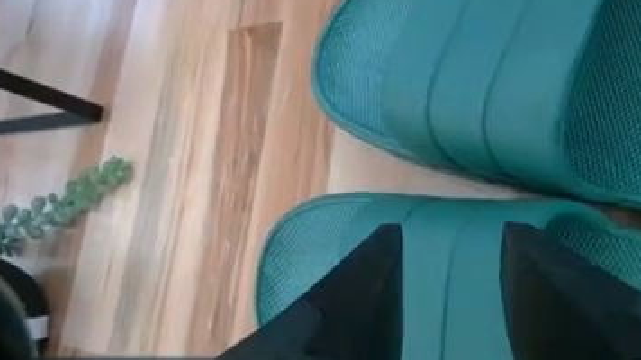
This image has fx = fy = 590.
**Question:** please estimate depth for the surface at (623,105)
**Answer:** That's 17.0 cm.

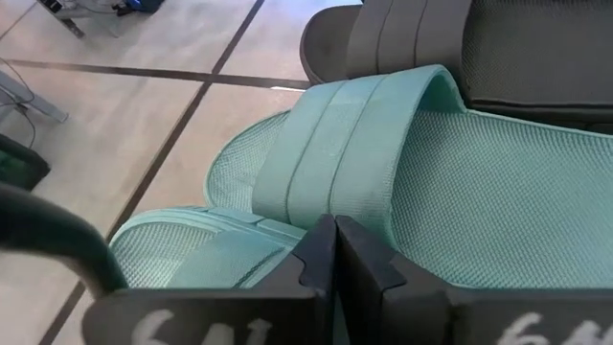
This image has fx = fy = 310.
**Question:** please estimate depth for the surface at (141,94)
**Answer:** That's 159.0 cm.

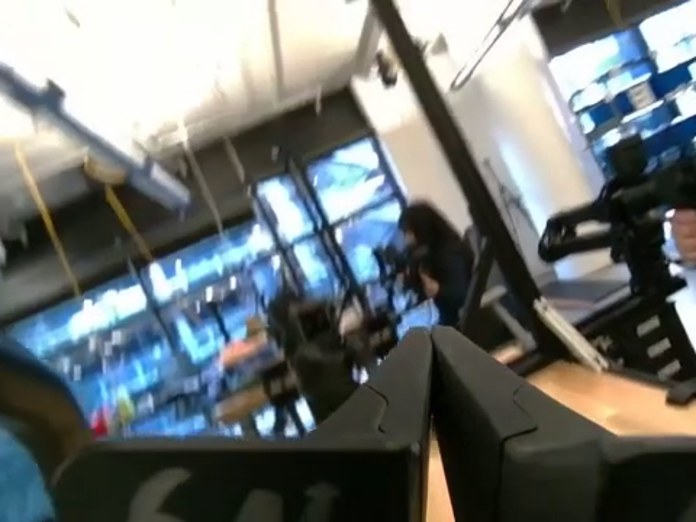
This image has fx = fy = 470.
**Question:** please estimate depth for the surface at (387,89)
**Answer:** That's 482.4 cm.

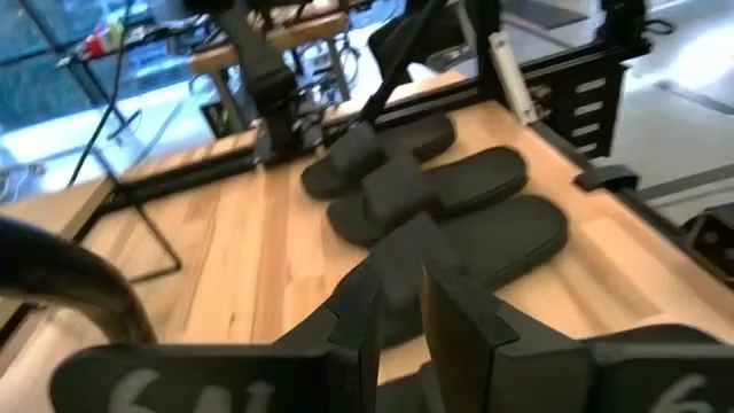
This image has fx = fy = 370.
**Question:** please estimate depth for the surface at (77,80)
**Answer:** That's 385.4 cm.

